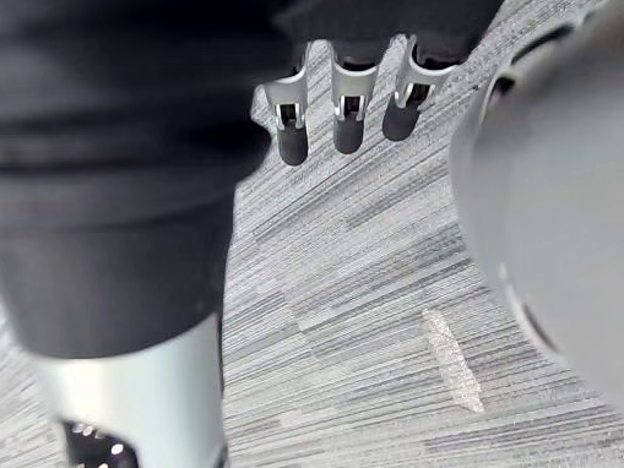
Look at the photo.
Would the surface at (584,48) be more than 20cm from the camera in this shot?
no
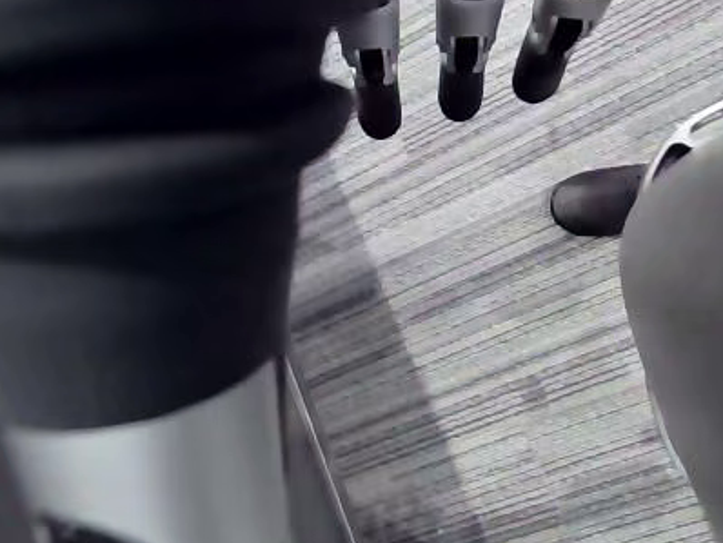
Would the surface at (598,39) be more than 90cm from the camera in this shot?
no
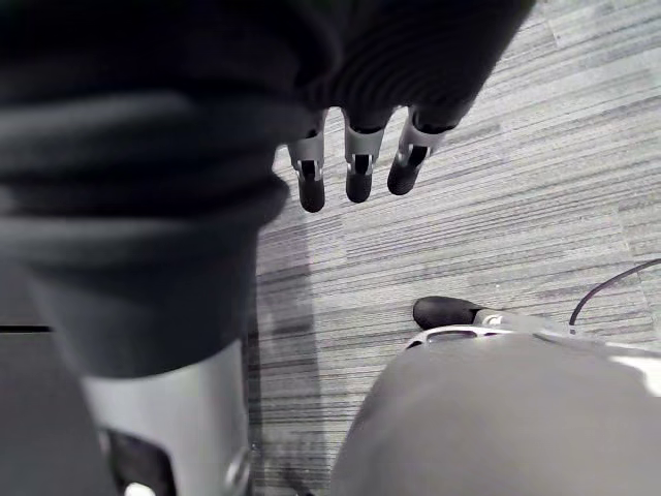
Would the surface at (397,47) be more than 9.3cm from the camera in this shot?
no
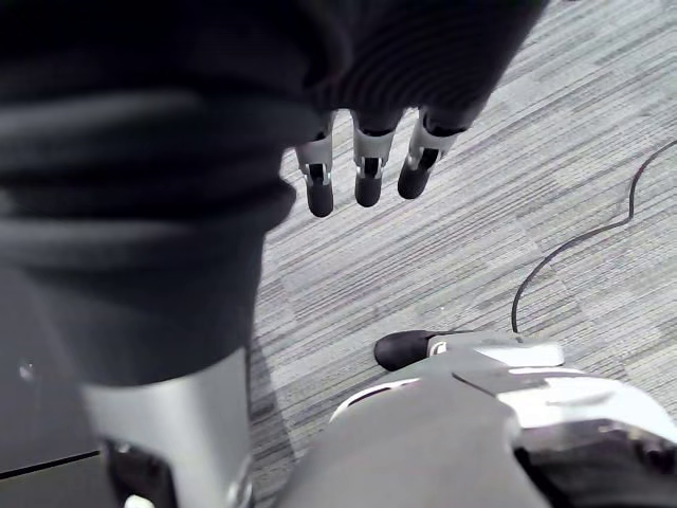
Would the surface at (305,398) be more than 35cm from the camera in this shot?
yes
